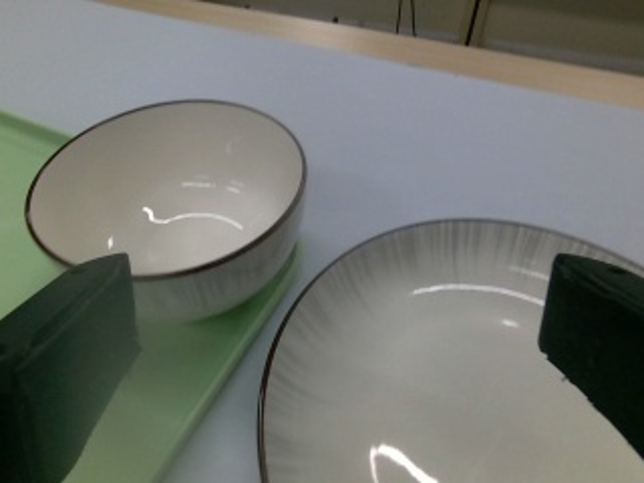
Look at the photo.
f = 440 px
the point at (349, 433) depth estimate = 16.8 centimeters
measured depth of the point at (423, 99) = 34.3 centimeters
the point at (349, 433)–the point at (423, 99) distance = 26.2 centimeters
depth of the point at (574, 43) = 127.2 centimeters
the point at (508, 29) observed depth = 132.5 centimeters
